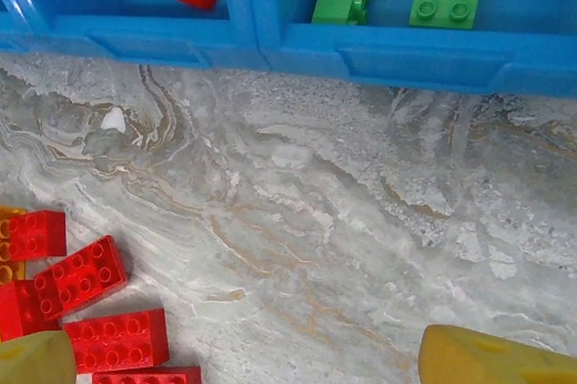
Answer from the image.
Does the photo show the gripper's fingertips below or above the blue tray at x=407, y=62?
below

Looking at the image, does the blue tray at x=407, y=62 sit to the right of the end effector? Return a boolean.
true

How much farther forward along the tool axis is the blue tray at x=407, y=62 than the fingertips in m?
approx. 0.138m

